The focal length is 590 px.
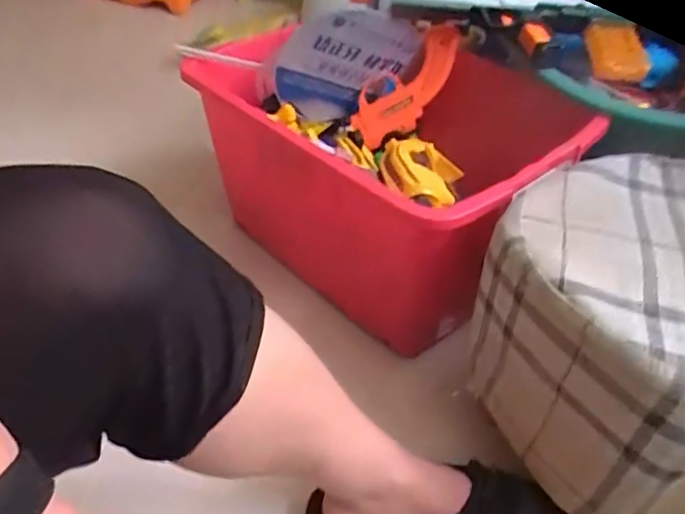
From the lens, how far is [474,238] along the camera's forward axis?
1.819 ft

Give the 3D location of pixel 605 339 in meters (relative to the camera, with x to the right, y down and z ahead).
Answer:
(0.185, 0.058, 0.412)

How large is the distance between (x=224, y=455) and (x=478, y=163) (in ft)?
1.736

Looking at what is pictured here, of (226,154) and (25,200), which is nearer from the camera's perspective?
(25,200)

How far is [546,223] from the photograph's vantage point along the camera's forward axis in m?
0.502

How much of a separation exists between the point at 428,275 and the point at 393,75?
311 mm

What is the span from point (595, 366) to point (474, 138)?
0.407 meters

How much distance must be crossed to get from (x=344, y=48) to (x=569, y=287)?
44.9 centimetres

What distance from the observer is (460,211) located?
1.803 feet

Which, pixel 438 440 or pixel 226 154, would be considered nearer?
pixel 438 440

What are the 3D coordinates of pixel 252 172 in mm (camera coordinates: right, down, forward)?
(-117, -111, 764)

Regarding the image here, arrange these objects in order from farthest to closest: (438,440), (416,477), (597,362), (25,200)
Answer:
1. (438,440)
2. (416,477)
3. (597,362)
4. (25,200)

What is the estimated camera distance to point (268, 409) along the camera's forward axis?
1.330ft

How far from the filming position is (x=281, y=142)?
0.651 meters

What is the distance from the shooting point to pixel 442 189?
2.039 ft

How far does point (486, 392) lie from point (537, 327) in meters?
0.152

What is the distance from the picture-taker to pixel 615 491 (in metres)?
0.467

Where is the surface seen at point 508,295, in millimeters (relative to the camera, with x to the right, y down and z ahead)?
(145, 34, 515)

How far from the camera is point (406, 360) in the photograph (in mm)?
754

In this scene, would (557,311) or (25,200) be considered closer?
(25,200)

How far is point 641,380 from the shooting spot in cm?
39.9

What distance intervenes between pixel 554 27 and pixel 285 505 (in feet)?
2.129

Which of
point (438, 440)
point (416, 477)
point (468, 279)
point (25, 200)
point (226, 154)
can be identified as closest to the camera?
point (25, 200)
